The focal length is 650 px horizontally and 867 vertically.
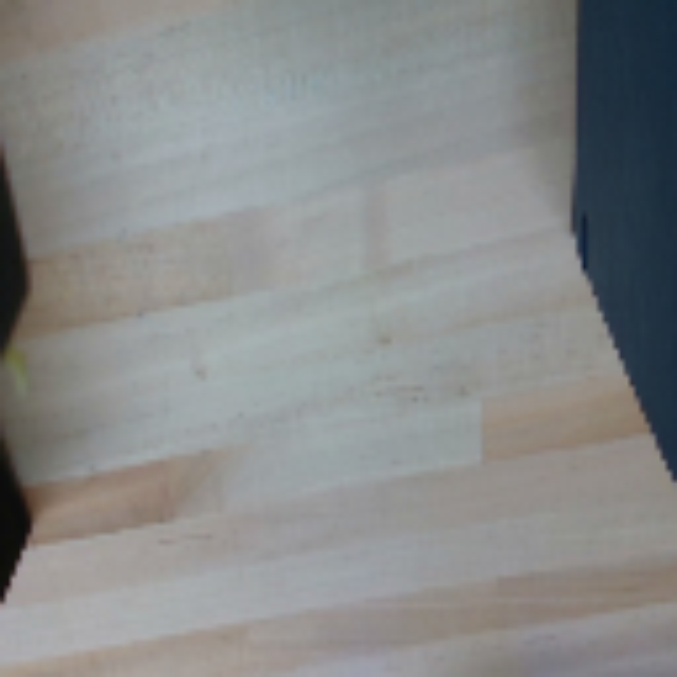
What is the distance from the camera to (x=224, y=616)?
0.45 metres

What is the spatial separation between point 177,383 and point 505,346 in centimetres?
18.9

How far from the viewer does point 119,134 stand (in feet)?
1.07

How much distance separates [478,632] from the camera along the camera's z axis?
452mm

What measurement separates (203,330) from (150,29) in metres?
0.12

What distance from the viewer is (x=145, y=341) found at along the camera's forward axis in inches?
14.59

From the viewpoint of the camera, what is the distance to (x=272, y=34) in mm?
309

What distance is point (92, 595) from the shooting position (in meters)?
0.44

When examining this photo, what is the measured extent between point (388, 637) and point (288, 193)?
250 mm

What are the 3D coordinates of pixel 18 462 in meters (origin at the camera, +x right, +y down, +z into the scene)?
(-0.197, 0.058, 0.404)

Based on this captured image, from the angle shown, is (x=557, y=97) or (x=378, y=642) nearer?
(x=557, y=97)

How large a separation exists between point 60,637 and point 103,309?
0.666ft

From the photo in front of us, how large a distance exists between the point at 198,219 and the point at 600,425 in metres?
0.25

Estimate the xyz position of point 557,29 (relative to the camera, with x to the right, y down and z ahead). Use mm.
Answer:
(102, -107, 307)

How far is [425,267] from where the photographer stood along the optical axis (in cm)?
35.2

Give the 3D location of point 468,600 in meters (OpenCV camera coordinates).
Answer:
(0.086, 0.133, 0.441)

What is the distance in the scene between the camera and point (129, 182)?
336 mm

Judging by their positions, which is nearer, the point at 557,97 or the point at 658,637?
the point at 557,97

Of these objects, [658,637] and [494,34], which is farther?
[658,637]

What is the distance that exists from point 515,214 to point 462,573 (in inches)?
7.45

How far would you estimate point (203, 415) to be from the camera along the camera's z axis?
15.32 inches
